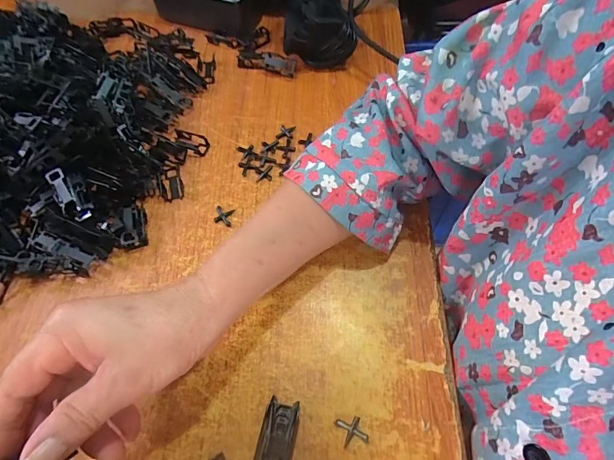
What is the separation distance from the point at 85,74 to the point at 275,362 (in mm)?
369

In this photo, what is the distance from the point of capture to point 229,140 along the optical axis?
15.25 inches

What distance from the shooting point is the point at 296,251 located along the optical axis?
0.845ft

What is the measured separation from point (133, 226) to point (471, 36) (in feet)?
1.00

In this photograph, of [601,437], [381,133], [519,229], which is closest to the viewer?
[601,437]

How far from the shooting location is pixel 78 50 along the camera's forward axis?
417 mm

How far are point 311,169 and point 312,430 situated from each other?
0.18 meters

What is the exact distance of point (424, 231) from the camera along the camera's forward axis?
32.5 cm

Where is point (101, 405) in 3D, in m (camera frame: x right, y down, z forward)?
(-0.107, 0.091, 0.194)

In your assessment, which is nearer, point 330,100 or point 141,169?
point 141,169

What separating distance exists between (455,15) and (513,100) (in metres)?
0.91

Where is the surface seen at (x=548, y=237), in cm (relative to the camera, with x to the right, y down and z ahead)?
(12.9, 0.4, 19.8)

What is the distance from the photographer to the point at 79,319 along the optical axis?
20.2cm

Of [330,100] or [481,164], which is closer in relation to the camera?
[481,164]

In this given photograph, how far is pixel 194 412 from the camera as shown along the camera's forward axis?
0.26 meters

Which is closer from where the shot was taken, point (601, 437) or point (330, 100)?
point (601, 437)

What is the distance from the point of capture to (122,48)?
0.48 metres

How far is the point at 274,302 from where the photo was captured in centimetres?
30.1

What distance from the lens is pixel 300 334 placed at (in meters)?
0.29

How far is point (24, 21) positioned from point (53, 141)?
254 millimetres

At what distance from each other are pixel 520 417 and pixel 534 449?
0.01m

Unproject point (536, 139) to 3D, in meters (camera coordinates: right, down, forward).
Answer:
(0.115, -0.045, 0.185)

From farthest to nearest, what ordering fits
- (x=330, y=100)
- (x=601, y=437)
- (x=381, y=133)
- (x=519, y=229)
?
(x=330, y=100) > (x=381, y=133) > (x=519, y=229) > (x=601, y=437)
